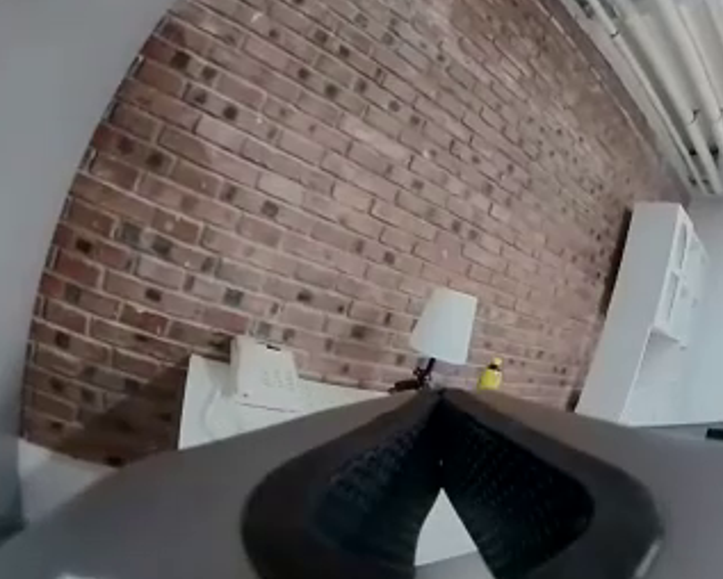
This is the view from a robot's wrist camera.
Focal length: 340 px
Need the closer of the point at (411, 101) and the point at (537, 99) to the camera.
the point at (411, 101)
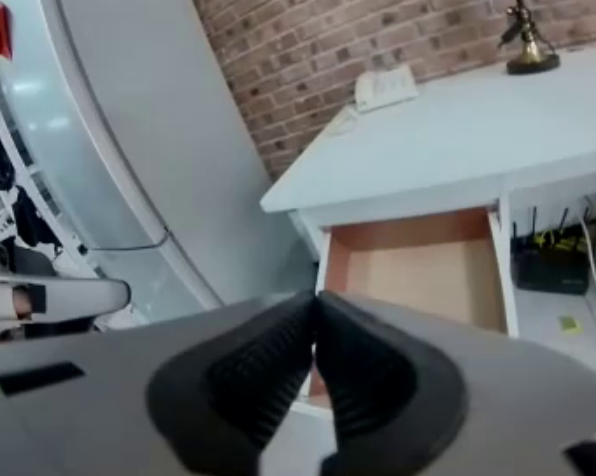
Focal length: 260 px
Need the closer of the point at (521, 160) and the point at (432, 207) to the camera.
the point at (521, 160)
